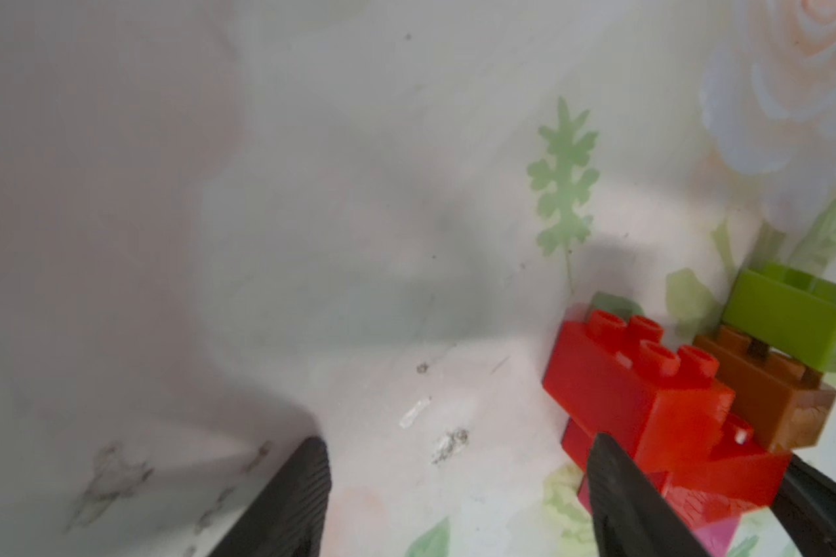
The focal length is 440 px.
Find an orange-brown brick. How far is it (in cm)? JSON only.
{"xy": [783, 401], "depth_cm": 12.9}
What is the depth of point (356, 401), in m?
0.098
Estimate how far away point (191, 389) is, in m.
0.082
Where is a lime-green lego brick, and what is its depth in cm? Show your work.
Pixel: (796, 311)
Edge pixels: (787, 353), (819, 278)
Span in pixels = sqrt((819 - 787)^2 + (353 - 278)^2) = 82 px
Physical span ≈ 2.8 cm
Distance from the camera = focal length * physical span / span in pixels = 440 * 2.8 / 82 = 15.0 cm
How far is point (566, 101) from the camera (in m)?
0.103
